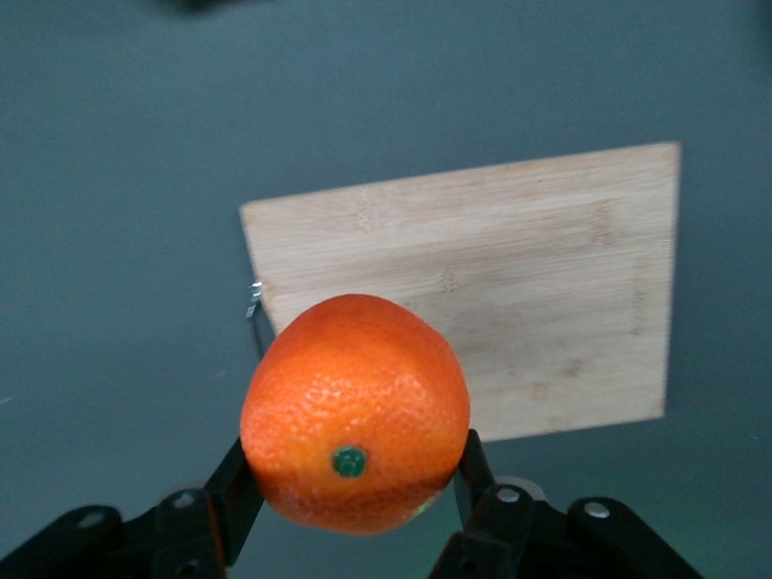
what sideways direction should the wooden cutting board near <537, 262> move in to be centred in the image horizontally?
left
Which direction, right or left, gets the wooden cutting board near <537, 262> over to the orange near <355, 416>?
left
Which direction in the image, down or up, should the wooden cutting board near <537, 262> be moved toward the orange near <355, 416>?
down
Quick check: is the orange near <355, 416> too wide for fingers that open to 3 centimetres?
yes
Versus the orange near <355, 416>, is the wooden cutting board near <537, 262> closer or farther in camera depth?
farther
